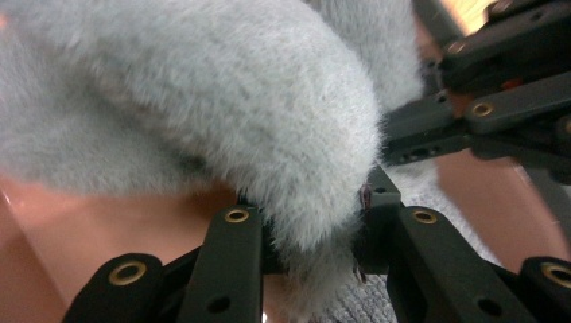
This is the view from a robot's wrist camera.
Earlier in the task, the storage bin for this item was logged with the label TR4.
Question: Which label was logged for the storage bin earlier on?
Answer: The storage bin was logged with the label TR4.

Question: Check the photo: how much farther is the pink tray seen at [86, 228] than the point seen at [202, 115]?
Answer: 5.5 centimetres.

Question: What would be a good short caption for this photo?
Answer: Robot gripper pinching fuzzy grey material

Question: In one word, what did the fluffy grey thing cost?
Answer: Unknown

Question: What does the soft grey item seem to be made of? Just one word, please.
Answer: Plush

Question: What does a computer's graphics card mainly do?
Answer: Renders images for the display

